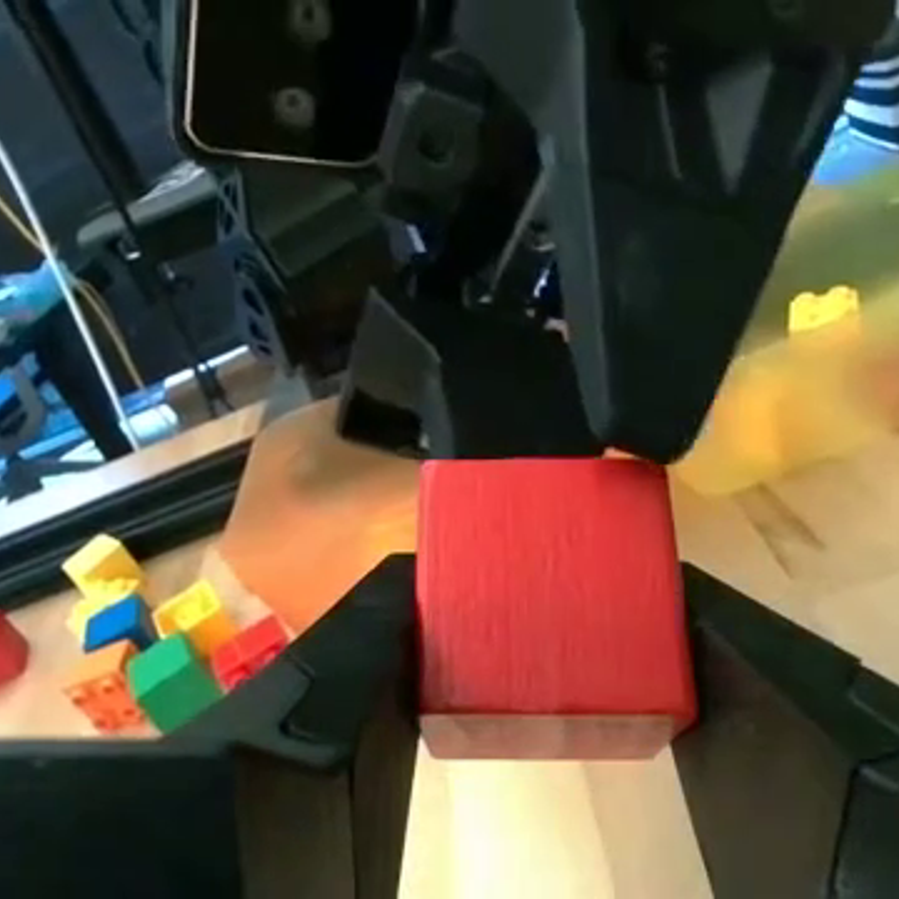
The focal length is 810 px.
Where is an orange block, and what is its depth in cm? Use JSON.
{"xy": [98, 685], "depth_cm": 37.1}
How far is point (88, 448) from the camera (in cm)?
303.2
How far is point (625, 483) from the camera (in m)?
0.094
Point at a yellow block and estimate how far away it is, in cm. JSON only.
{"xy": [198, 615], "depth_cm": 39.4}
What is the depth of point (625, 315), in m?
0.095
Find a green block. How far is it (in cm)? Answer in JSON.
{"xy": [176, 690], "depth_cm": 35.5}
